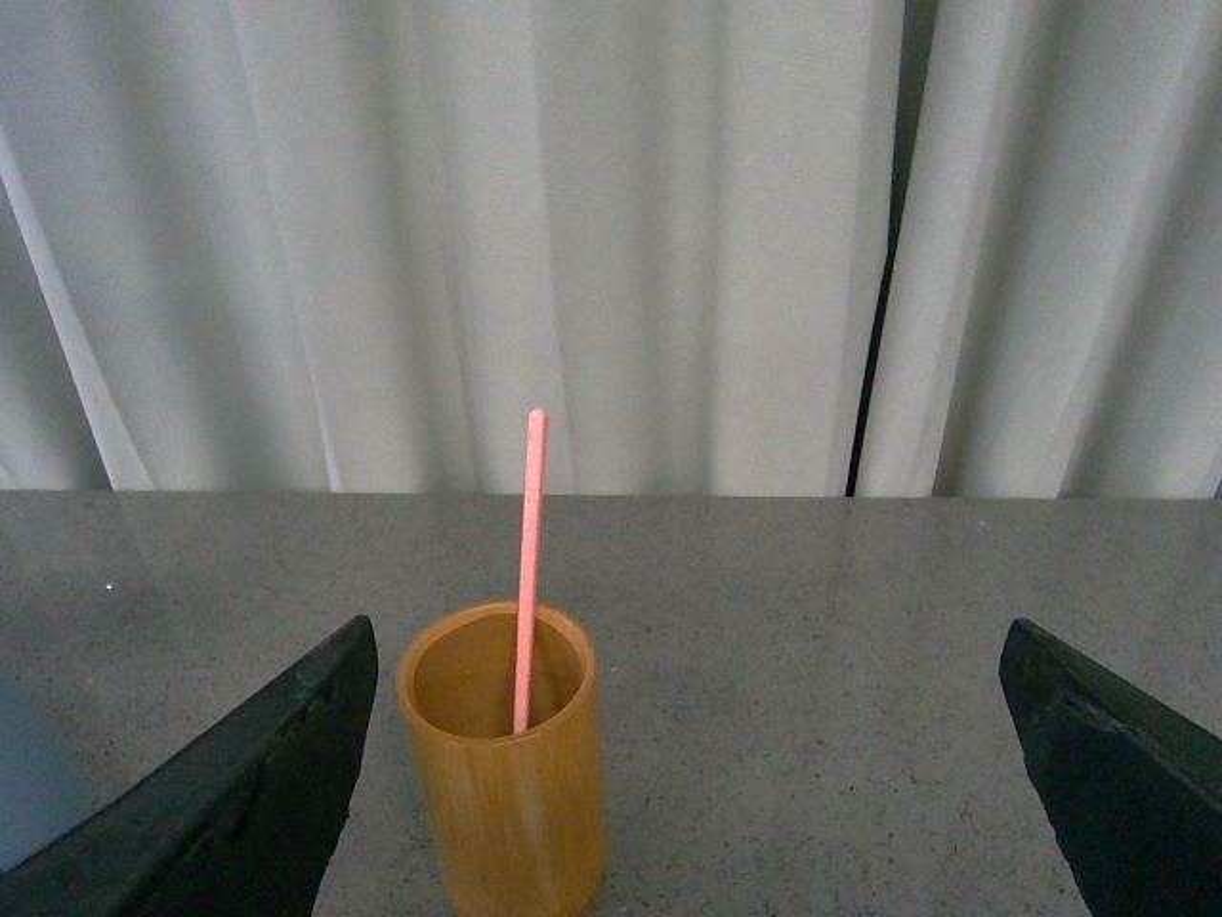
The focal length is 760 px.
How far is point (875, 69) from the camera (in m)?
0.487
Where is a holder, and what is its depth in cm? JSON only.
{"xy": [506, 784], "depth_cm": 27.8}
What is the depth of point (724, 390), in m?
0.617
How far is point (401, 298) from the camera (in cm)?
59.6
